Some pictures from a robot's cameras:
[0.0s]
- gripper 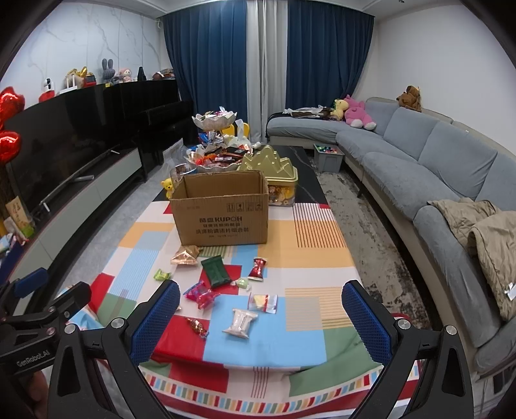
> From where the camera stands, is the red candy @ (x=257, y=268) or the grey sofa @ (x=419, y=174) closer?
the red candy
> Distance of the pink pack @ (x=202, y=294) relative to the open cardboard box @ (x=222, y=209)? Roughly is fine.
about 194 millimeters
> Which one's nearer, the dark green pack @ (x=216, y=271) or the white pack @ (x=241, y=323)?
the white pack
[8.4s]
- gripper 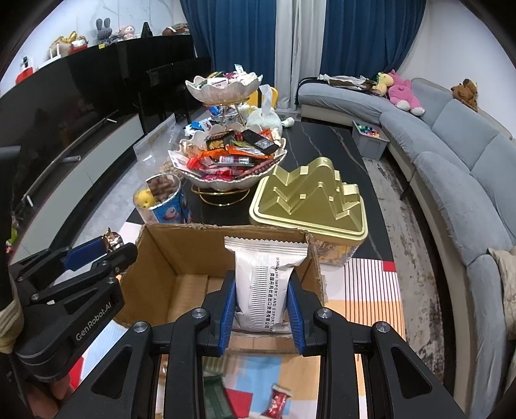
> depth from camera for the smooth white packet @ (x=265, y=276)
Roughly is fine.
about 108 millimeters
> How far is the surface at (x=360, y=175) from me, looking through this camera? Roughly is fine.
about 585 millimeters
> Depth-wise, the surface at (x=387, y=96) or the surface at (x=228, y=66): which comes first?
the surface at (x=387, y=96)
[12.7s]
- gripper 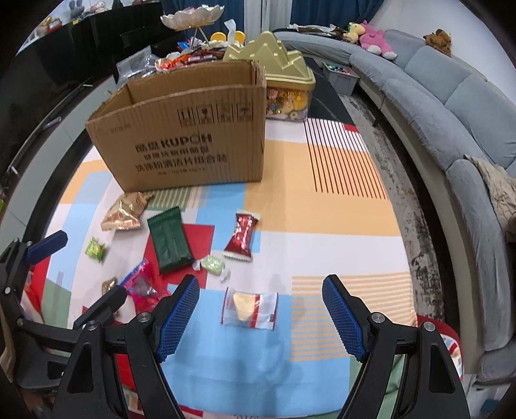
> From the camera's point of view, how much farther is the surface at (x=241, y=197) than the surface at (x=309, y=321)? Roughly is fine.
about 82 millimeters
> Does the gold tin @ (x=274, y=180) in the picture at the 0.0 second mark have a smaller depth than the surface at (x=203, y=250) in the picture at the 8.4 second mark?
no
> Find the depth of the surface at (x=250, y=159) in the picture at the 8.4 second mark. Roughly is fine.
about 409 millimeters
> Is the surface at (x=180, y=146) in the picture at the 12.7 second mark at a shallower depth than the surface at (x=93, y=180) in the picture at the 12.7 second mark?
yes
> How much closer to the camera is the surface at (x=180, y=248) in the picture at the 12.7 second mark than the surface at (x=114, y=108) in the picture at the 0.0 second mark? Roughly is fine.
1091 millimeters
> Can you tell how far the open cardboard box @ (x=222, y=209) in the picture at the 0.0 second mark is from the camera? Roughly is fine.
about 451 millimeters
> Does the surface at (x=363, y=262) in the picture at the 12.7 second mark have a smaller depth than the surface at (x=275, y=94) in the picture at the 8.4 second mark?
yes
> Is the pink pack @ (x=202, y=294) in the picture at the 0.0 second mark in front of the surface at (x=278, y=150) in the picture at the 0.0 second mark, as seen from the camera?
yes
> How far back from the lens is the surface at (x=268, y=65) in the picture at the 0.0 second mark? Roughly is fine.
about 2103 millimeters
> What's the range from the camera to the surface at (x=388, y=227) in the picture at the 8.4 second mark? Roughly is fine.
about 955 millimeters
